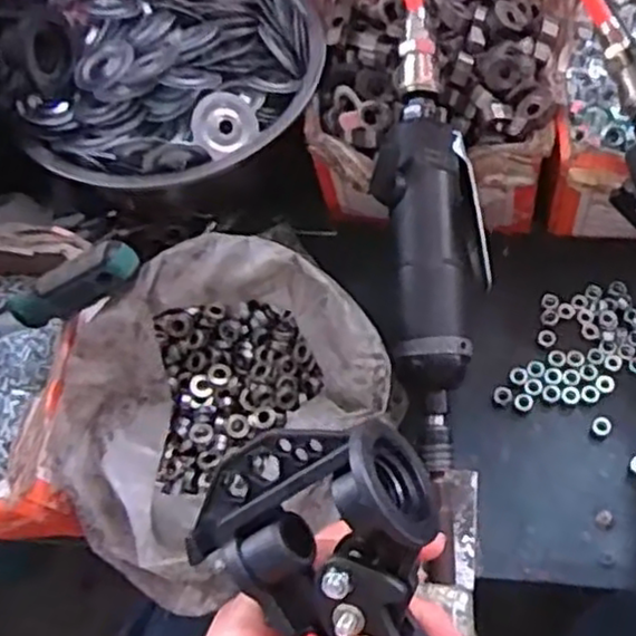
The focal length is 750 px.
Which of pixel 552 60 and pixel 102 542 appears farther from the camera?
pixel 552 60

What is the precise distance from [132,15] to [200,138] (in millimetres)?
96

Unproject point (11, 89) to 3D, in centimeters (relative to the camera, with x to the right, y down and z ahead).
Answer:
(-15.5, -11.9, 42.9)

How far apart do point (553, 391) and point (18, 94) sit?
1.080 feet

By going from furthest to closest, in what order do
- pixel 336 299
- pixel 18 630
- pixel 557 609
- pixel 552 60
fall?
pixel 18 630 > pixel 557 609 > pixel 552 60 > pixel 336 299

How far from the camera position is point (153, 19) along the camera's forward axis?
463mm

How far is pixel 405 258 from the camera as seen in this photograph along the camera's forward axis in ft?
1.242

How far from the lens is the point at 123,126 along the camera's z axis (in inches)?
17.10

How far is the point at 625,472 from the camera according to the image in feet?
1.234

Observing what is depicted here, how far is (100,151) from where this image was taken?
43.1 centimetres

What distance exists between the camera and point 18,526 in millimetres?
364

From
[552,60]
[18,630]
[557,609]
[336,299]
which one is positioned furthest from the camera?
[18,630]

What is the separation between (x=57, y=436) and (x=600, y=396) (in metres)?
0.275

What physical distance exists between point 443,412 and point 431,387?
14 mm

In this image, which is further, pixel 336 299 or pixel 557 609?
pixel 557 609

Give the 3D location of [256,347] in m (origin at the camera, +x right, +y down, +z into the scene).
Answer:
(-0.029, 0.016, 0.405)

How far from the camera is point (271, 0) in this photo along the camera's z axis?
47.1 centimetres

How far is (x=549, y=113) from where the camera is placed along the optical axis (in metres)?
0.400

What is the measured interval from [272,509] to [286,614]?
0.129ft

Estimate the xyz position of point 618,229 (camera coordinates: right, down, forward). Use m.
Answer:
(0.178, -0.052, 0.420)

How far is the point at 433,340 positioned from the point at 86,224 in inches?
10.08

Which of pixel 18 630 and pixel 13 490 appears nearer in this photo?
pixel 13 490

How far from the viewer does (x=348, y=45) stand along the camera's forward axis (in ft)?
1.481
